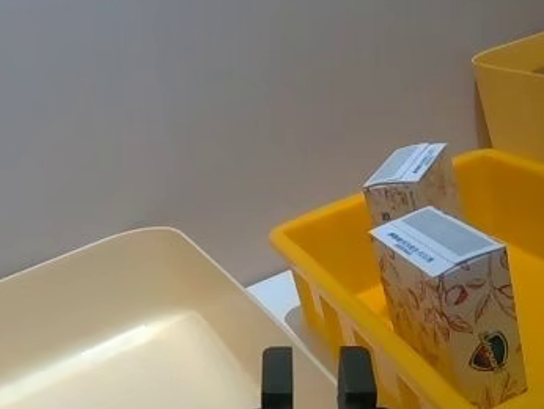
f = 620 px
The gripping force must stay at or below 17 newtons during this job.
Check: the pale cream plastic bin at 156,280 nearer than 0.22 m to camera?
no

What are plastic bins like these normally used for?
They are normally used for storing, sorting or carrying items.

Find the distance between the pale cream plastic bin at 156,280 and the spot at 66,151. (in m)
0.114

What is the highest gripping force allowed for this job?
17 newtons

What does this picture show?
Two patterned cardboard boxes with white labels on top stand in a yellow plastic bin, next to an empty cream bin, with the gripper's dark fingertips at the bottom edge.

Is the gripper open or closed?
The gripper is open, with a gap between its two dark fingers.

